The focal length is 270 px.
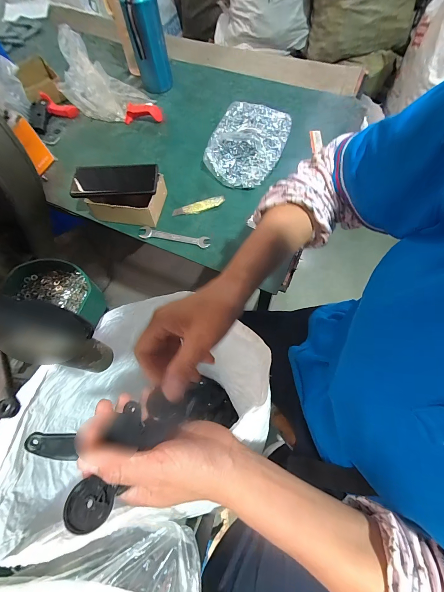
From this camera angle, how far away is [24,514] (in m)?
0.352

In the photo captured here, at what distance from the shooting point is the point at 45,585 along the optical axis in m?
0.279

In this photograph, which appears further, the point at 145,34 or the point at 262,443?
the point at 145,34

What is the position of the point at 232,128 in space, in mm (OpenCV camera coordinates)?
(23, -378, 611)

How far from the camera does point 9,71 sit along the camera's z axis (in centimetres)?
52.6

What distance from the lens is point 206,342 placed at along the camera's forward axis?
0.791 feet

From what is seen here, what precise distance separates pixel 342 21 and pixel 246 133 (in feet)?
3.370

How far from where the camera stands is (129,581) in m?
0.300

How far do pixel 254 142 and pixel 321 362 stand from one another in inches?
19.07

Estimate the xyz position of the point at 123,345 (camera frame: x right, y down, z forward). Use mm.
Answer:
(-200, 100, 552)

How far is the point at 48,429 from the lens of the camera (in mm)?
450

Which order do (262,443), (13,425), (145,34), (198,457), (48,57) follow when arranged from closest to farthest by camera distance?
(198,457) < (13,425) < (262,443) < (145,34) < (48,57)

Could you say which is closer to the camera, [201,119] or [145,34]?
[145,34]

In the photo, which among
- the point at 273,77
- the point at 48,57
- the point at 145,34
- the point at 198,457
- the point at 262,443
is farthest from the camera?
the point at 273,77

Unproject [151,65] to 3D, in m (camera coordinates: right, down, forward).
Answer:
(-0.159, -0.518, 0.610)

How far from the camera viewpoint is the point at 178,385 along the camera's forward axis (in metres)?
0.228

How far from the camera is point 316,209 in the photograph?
0.296 m

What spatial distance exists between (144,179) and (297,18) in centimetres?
131.9

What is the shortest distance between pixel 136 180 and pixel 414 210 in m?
0.429

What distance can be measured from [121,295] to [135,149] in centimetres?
74.6

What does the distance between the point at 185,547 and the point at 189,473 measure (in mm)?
200

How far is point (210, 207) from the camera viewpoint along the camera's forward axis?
542 mm

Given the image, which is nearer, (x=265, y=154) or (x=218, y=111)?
(x=265, y=154)
